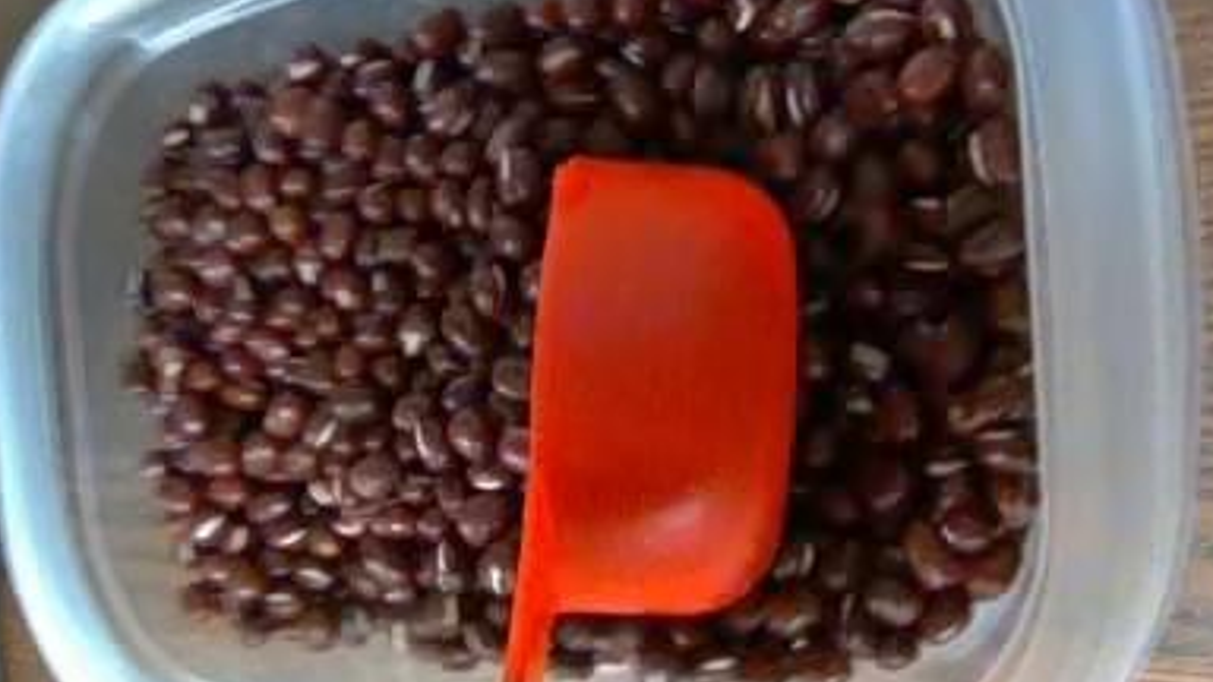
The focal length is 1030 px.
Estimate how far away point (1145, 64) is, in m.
0.08
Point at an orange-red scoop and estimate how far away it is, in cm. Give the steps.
Location: (664, 307)
Endpoints: (531, 444), (789, 468)
Apparent size = √((789 - 531)² + (468 - 444)²) = 259 px
Physical size ≈ 3.0 cm
Depth = focal length · physical size / apparent size = 1030 · 3.0 / 259 = 11.9 cm
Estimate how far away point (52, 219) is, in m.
0.16
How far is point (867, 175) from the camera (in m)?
0.12
